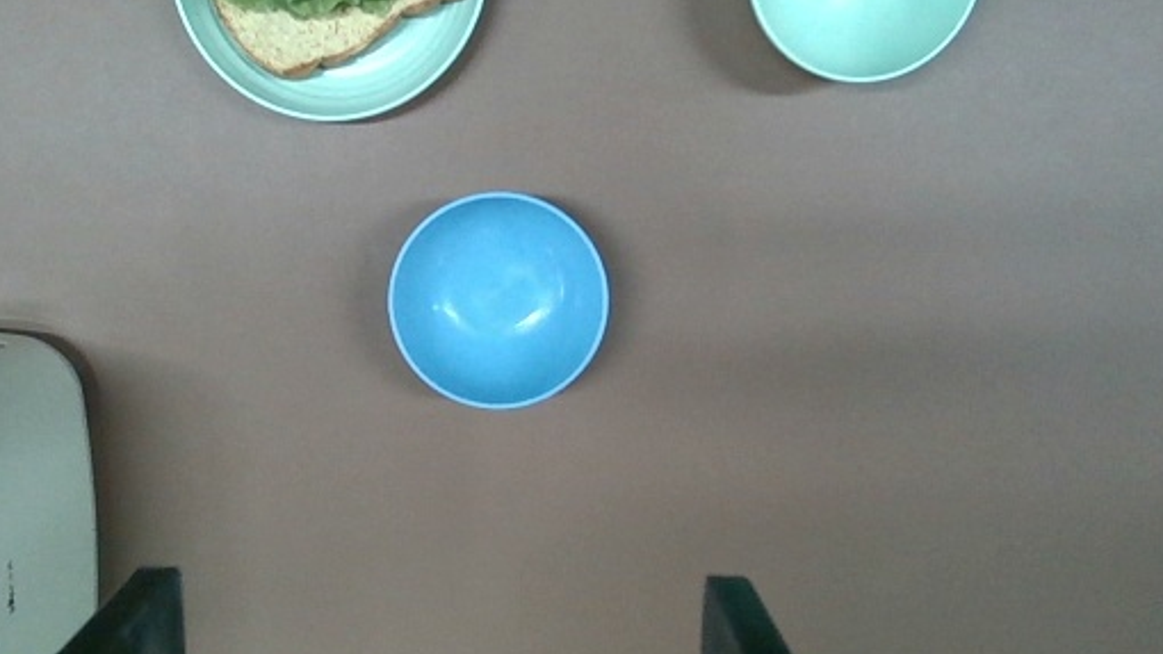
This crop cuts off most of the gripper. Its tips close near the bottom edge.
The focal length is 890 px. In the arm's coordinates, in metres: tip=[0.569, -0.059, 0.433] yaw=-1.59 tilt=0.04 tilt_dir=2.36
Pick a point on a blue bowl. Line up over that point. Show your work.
Blue bowl: pixel (498, 301)
Spot straight below the gripper: (503, 308)
Gap right in the picture ≈ -0.004 m
Gap up in the picture ≈ 0.005 m
Picture right, in the arm's axes = (cos(yaw), sin(yaw)) = (cos(-1.59), sin(-1.59)) = (-0.019, -1.000)
Picture up, in the arm's axes = (-sin(yaw), cos(yaw)) = (1.000, -0.019)
Move = gap right × picture right + gap up × picture up = -0.004 × (-0.019, -1.000) + 0.005 × (1.000, -0.019) = (0.005, 0.004) m
Target = tip + move = (0.569, -0.059) + (0.005, 0.004) = (0.574, -0.055) m
Length of the move = √(0.005² + 0.004²) = 0.006 m
Already lined up (within 0.02 m)? 0.006 < 0.02, so yes
